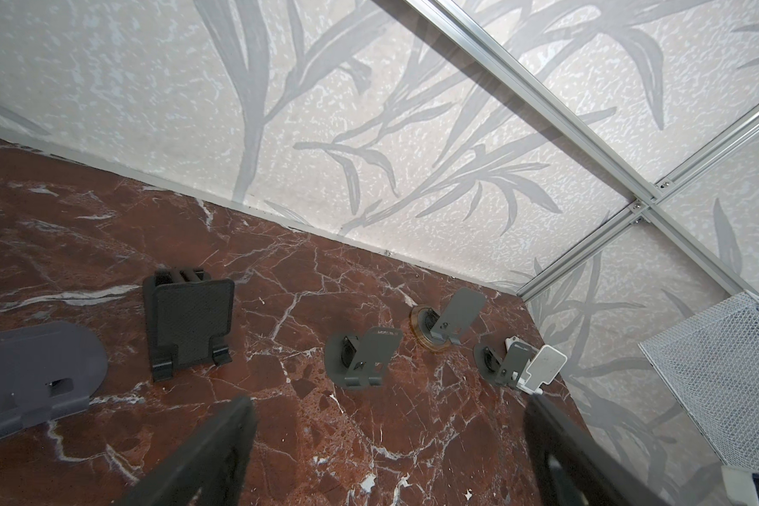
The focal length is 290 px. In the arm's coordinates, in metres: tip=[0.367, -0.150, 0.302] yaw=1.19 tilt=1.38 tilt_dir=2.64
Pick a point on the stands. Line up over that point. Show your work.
Stands: pixel (367, 356)
Going straight down, the gripper lands: below the picture
Error right in the picture ≈ 0.106 m
Error up in the picture ≈ 0.165 m
Picture right, in the arm's axes = (cos(yaw), sin(yaw)) = (cos(1.19), sin(1.19)) = (0.372, 0.928)
Picture up, in the arm's axes = (-sin(yaw), cos(yaw)) = (-0.928, 0.372)
Move = error right · picture right + error up · picture up = 0.106 · (0.372, 0.928) + 0.165 · (-0.928, 0.372) = (-0.114, 0.160) m
Goal = tip + move = (0.367, -0.150) + (-0.114, 0.160) = (0.253, 0.010) m
Distance to move = √((-0.114)² + 0.160²) = 0.196 m
Lined up before the move (within 0.02 m)? 0.196 ≥ 0.02, so no
